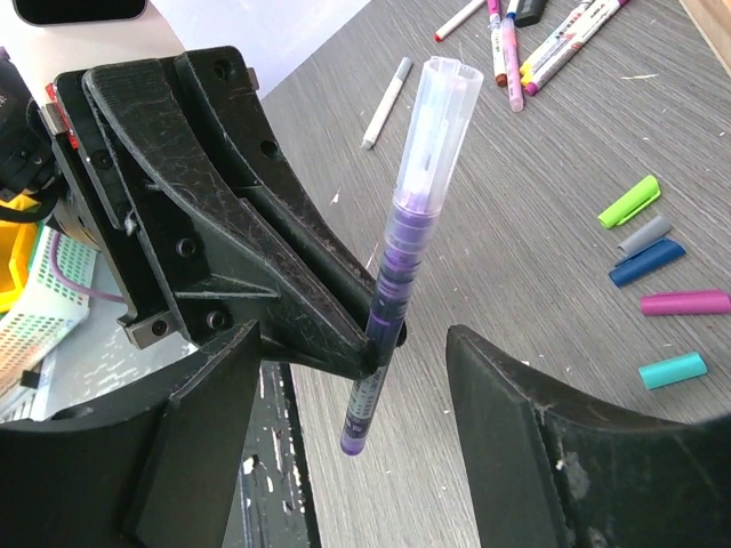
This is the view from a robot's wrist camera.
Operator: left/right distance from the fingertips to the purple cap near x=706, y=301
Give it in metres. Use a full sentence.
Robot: The left/right displacement of the purple cap near x=706, y=301 relative to the tool tip is 0.19 m right.
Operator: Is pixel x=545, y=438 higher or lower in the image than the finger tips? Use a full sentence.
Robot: In the image, pixel x=545, y=438 appears lower than the finger tips.
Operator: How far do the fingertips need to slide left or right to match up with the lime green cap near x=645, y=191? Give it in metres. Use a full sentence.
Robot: The arm's lateral step to align the jaws with the lime green cap near x=645, y=191 is 0.19 m right.
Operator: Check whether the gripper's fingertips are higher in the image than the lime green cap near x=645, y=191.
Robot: No.
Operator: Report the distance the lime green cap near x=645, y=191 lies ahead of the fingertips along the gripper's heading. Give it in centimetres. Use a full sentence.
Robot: Along the gripper's pointing direction, the lime green cap near x=645, y=191 lies ahead of the fingertips by 15 cm.
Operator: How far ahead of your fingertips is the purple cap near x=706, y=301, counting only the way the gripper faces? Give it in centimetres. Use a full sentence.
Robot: Looking down the gripper's axis, the fingertips are behind the purple cap near x=706, y=301 by 7 cm.
